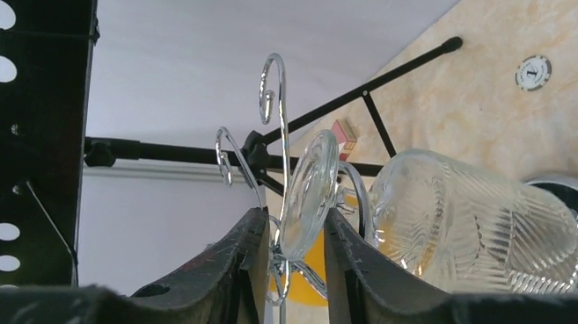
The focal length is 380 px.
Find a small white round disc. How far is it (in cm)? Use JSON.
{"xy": [533, 71], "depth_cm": 42.6}
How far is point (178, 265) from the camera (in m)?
0.995
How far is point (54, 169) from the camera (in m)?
0.350
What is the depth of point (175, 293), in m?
0.069
